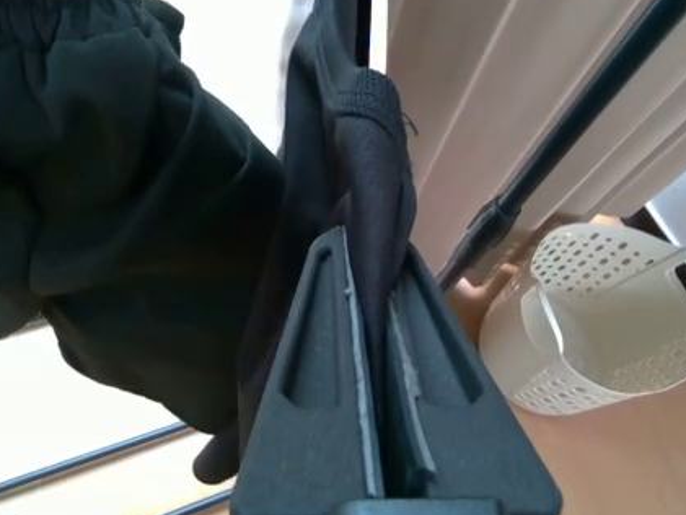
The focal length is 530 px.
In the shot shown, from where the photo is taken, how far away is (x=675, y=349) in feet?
3.591

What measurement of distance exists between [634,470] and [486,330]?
46.8 centimetres

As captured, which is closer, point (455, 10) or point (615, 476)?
point (455, 10)

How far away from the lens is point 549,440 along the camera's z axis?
1.230 metres

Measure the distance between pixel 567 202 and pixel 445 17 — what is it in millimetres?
670

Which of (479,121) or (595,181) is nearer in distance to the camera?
(479,121)

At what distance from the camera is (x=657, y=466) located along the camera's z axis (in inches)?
48.80

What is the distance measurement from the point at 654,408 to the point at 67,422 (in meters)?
1.386

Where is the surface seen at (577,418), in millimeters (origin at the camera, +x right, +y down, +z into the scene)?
(560, 385, 1274)

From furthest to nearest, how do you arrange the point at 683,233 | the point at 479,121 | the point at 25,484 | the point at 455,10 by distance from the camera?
1. the point at 683,233
2. the point at 25,484
3. the point at 479,121
4. the point at 455,10

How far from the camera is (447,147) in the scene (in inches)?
31.15

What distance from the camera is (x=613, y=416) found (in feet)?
4.243

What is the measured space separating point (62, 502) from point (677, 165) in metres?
1.594

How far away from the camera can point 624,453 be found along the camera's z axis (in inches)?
48.97

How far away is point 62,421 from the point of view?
111.0 centimetres

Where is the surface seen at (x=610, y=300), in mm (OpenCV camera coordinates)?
(640, 104, 1289)

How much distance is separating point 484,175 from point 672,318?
23.55 inches

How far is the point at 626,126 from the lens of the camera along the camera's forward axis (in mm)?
850

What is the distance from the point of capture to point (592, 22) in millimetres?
634

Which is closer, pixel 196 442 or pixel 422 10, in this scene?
pixel 422 10

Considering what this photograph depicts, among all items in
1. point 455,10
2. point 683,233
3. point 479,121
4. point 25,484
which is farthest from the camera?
point 683,233

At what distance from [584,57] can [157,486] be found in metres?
1.087

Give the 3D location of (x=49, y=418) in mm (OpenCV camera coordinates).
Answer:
(-637, 348, 1107)
